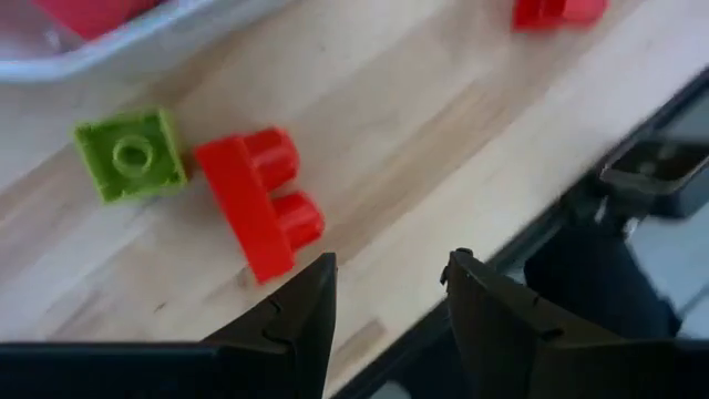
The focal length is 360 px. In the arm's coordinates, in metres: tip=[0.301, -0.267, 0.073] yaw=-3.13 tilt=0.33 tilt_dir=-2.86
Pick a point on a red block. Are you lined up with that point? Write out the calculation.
Red block: at (257, 213)
Going straight down, the gripper lands at: (327, 199)
Error right in the image ≈ -0.036 m
Error up in the image ≈ 0.005 m, ignoring height (the point only appears below the landing spot because of the viewpoint)
Image right, in the arm's axes = (cos(yaw), sin(yaw)) = (cos(-3.13), sin(-3.13)) = (-1.000, -0.012)
Image up, in the arm's axes = (-sin(yaw), cos(yaw)) = (0.012, -1.000)
Move = error right × image right + error up × image up = -0.036 × (-1.000, -0.012) + 0.005 × (0.012, -1.000) = (0.036, -0.005) m
Target = tip + move = (0.301, -0.267) + (0.036, -0.005) = (0.337, -0.272) m
Length of the move = √(0.036² + (-0.005)²) = 0.036 m
Lined up (within 0.02 m)? 0.036 ≥ 0.02, so no
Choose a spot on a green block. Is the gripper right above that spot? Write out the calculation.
Green block: at (130, 157)
Going straight down, the gripper lands at: (327, 199)
Error right in the image ≈ -0.083 m
Error up in the image ≈ 0.028 m
Image right, in the arm's axes = (cos(yaw), sin(yaw)) = (cos(-3.13), sin(-3.13)) = (-1.000, -0.012)
Image up, in the arm's axes = (-sin(yaw), cos(yaw)) = (0.012, -1.000)
Move = error right × image right + error up × image up = -0.083 × (-1.000, -0.012) + 0.028 × (0.012, -1.000) = (0.083, -0.027) m
Target = tip + move = (0.301, -0.267) + (0.083, -0.027) = (0.384, -0.294) m
Length of the move = √(0.083² + (-0.027)²) = 0.087 m
Lined up (within 0.02 m)? 0.087 ≥ 0.02, so no
